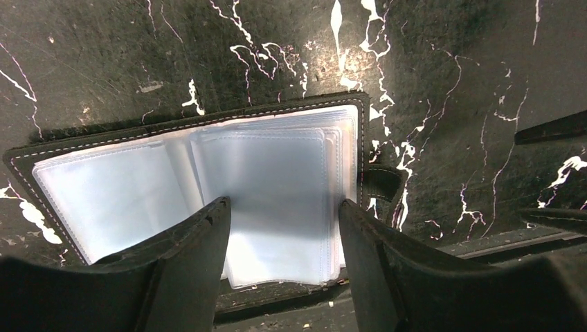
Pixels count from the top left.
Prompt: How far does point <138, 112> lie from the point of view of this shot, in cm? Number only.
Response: 13

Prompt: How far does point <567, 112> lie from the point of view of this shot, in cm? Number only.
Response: 16

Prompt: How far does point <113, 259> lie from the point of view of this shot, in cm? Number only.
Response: 7

